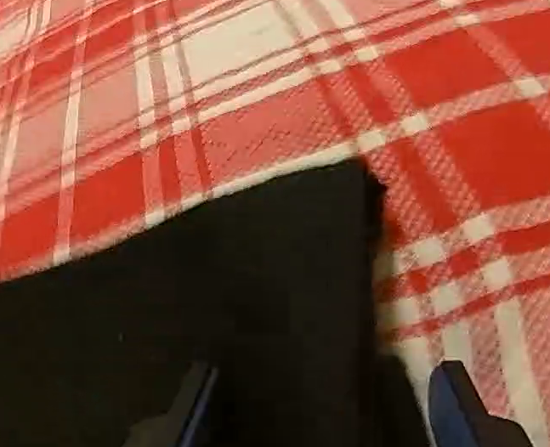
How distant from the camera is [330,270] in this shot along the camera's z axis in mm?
135

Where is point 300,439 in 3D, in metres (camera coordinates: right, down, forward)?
(0.005, 0.050, 0.115)

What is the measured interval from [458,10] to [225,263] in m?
0.14

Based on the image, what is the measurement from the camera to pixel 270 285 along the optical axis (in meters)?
0.14

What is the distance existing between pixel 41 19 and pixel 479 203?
0.35 meters

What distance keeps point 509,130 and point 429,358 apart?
0.08 metres

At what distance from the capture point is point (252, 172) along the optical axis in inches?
6.90

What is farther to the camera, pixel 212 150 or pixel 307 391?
pixel 212 150

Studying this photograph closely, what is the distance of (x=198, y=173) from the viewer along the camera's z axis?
18.4 cm

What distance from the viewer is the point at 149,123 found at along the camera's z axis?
212 mm

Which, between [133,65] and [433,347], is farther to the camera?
[133,65]

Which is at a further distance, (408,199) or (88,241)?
(88,241)

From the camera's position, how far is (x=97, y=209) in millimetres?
194

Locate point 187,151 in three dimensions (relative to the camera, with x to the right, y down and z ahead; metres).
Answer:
(-0.033, -0.027, 0.193)

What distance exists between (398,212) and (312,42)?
0.309 feet

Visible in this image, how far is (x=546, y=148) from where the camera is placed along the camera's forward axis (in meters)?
0.14

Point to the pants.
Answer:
(63, 352)

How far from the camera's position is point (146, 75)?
237mm
